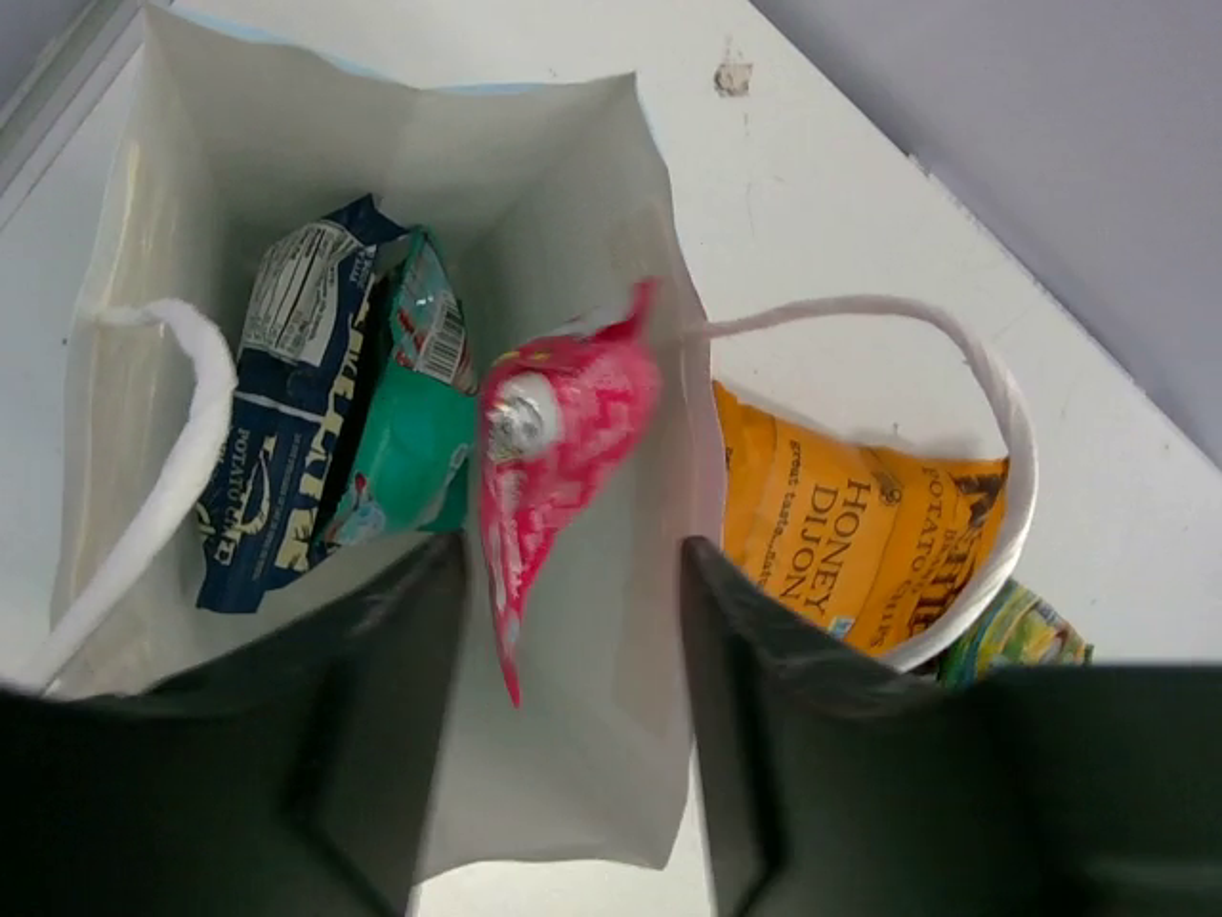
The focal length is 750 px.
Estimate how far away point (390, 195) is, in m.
0.245
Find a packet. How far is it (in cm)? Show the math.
Location: (302, 335)
Edge pixels: (238, 613), (341, 209)
Apparent size = sqrt((341 - 238)^2 + (613 - 209)^2) = 417 px
True size ≈ 13.8 cm
Depth = focal length * true size / apparent size = 750 * 13.8 / 417 = 24.8 cm
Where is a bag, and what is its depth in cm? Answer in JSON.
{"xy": [541, 186], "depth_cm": 24.6}
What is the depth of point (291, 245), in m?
0.249
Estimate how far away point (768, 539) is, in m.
0.459
